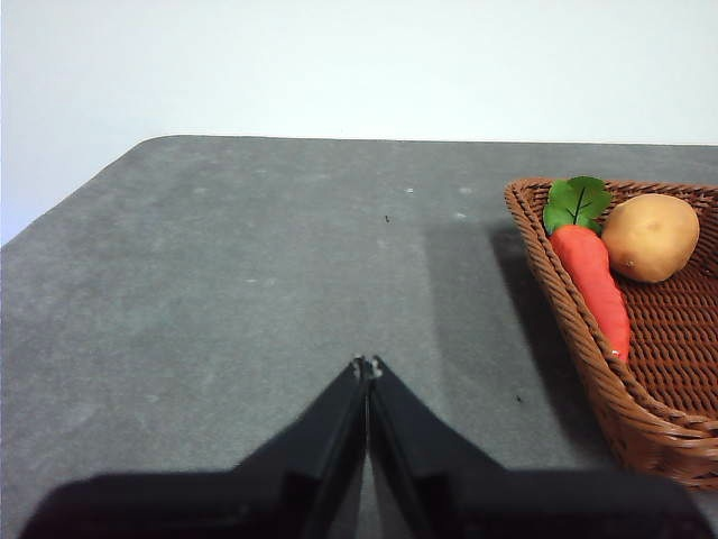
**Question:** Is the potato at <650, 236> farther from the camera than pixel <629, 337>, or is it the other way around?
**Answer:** the potato at <650, 236>

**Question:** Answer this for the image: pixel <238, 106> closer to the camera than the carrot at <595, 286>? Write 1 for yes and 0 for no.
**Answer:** 0

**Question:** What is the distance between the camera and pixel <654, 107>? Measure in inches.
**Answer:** ~28.3 in

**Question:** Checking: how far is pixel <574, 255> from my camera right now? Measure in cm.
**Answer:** ~36.2 cm

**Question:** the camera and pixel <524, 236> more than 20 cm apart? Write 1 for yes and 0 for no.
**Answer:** 1

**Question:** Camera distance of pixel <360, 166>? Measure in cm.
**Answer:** ~64.0 cm

